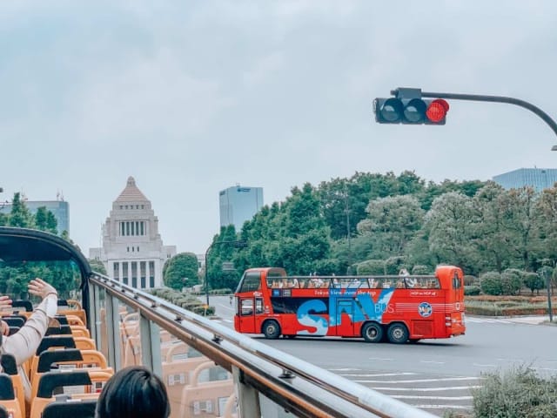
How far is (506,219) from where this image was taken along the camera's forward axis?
149 ft

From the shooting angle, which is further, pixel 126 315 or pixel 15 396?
pixel 126 315

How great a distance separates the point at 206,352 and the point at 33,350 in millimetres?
1243

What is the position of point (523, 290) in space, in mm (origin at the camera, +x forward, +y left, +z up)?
(46969, -17537, -5825)

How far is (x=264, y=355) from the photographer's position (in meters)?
1.97

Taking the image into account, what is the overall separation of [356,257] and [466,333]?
31024 millimetres

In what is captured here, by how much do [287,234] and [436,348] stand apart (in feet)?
109

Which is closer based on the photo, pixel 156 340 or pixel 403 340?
pixel 156 340

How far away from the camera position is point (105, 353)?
6.74 meters

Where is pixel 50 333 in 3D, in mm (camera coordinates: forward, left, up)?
(6430, 2230, -1224)

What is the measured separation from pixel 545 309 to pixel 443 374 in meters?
23.2

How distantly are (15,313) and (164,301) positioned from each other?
18.4ft

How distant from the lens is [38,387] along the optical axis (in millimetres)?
3592

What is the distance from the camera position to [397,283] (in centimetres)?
2514

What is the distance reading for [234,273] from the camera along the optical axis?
72.2m

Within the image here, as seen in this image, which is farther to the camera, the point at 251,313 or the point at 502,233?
the point at 502,233

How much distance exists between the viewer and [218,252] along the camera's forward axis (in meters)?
79.2

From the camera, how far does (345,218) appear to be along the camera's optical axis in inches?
3135

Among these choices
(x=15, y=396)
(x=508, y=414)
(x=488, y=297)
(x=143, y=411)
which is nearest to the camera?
(x=143, y=411)

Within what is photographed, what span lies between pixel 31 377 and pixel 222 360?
293 cm

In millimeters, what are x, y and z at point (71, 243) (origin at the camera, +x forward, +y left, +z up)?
(9734, 3067, -510)

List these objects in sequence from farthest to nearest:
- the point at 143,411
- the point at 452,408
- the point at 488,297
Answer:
the point at 488,297, the point at 452,408, the point at 143,411

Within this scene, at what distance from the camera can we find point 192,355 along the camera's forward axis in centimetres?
282
